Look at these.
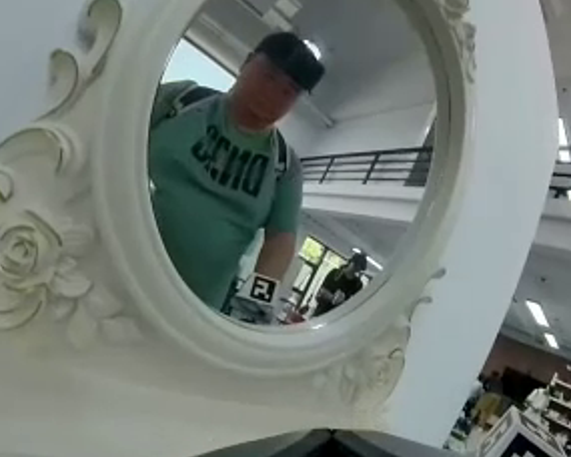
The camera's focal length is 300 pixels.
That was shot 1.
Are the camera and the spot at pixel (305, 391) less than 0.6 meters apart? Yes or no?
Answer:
yes
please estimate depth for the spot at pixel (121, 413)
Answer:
0.265 meters
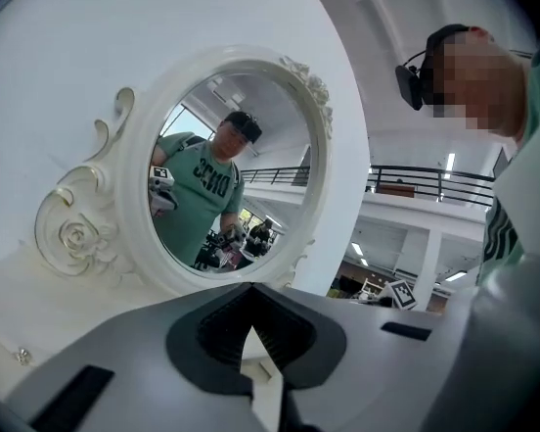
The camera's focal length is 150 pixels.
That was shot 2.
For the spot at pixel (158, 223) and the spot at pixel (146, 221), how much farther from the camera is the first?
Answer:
0.040 meters
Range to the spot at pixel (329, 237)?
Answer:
0.643 meters
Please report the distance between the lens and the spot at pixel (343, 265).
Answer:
5.900 meters
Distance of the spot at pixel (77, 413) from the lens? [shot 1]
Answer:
0.239 meters
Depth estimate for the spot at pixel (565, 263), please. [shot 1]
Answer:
2.304 meters
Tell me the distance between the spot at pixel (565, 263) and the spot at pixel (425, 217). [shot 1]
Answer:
3.201 meters
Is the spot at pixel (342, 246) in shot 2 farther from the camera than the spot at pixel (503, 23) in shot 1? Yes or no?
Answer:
yes
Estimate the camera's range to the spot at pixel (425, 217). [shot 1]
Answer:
0.490 meters
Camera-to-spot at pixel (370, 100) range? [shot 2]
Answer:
3.004 meters
